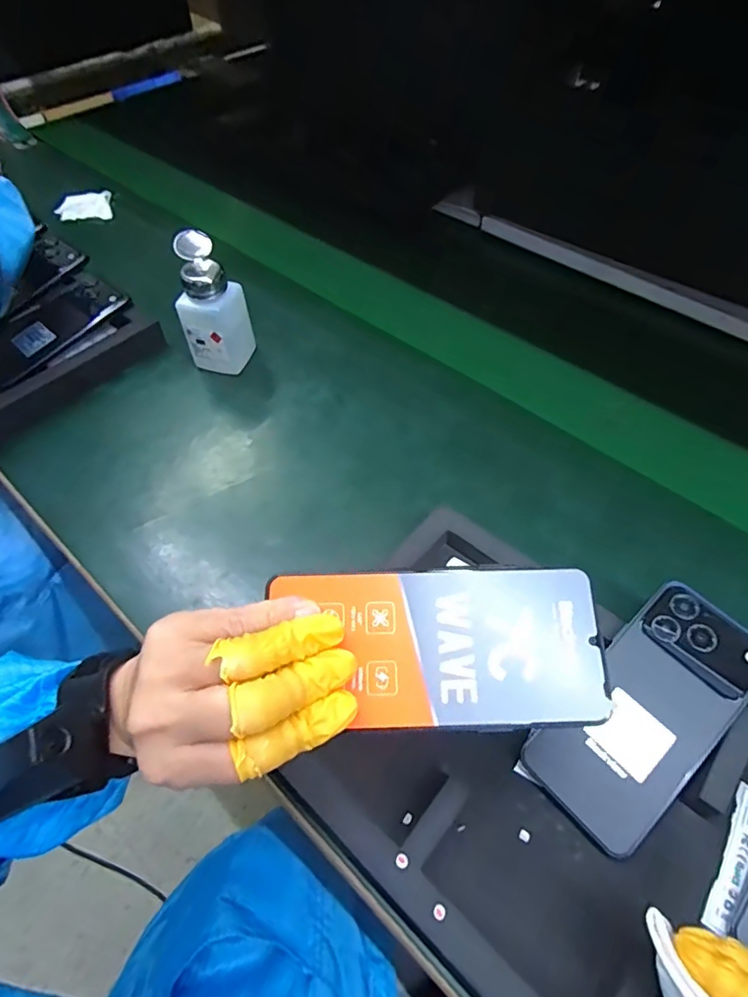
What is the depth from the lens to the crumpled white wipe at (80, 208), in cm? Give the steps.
Edges: (53, 212), (111, 207)
Physical size across the view ≈ 8.5 cm
Size in pixels = √((111 − 53)² + (212 − 207)²) = 58 px
Focal length ≈ 500 px
Distance from the camera = focal length × physical size ÷ size in pixels = 500 × 8.5 ÷ 58 = 73.3 cm
